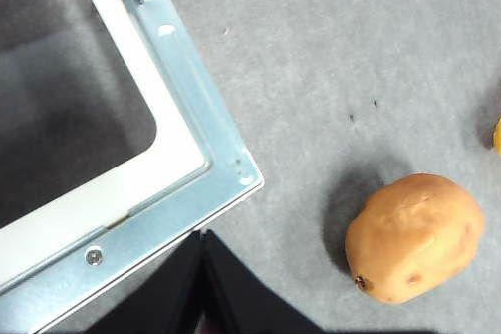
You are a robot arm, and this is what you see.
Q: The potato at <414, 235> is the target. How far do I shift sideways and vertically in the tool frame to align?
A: Move the gripper 117 mm to the right and 59 mm down.
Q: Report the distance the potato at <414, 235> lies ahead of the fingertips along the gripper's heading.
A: 115 mm.
